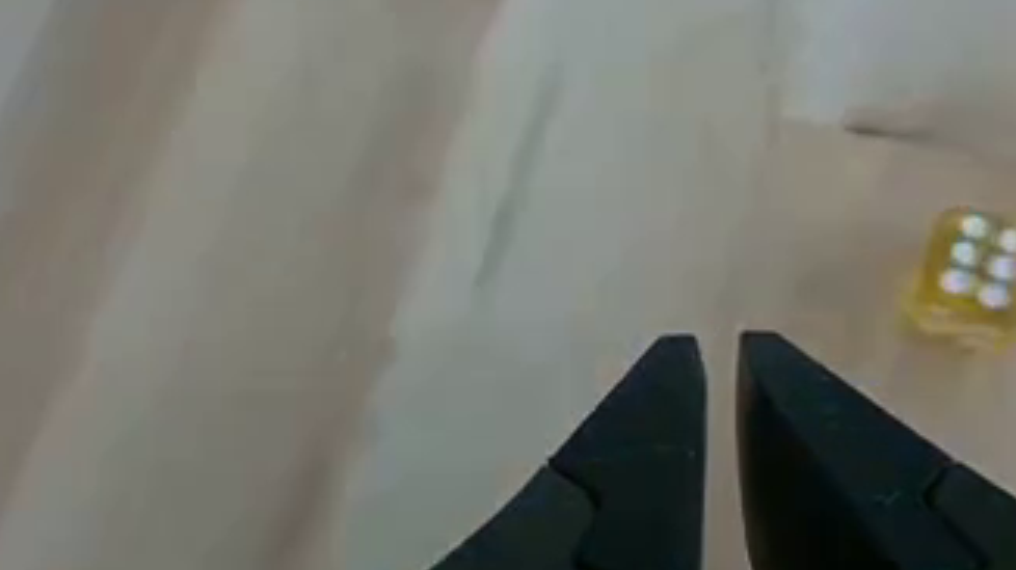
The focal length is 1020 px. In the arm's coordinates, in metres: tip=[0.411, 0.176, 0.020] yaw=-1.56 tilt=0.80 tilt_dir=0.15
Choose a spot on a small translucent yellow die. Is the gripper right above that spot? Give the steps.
Small translucent yellow die: pixel (977, 272)
Spot straight below the gripper: (745, 444)
Offset right in the picture ≈ 0.029 m
Offset up in the picture ≈ 0.019 m
Picture right, in the arm's axes = (cos(yaw), sin(yaw)) = (cos(-1.56), sin(-1.56)) = (0.011, -1.000)
Picture up, in the arm's axes = (-sin(yaw), cos(yaw)) = (1.000, 0.011)
Move = offset right × picture right + offset up × picture up = 0.029 × (0.011, -1.000) + 0.019 × (1.000, 0.011) = (0.019, -0.029) m
New position = tip + move = (0.411, 0.176) + (0.019, -0.029) = (0.430, 0.147) m
Length of the move = √(0.019² + (-0.029)²) = 0.035 m
Lined up (within 0.02 m)? 0.035 ≥ 0.02, so no
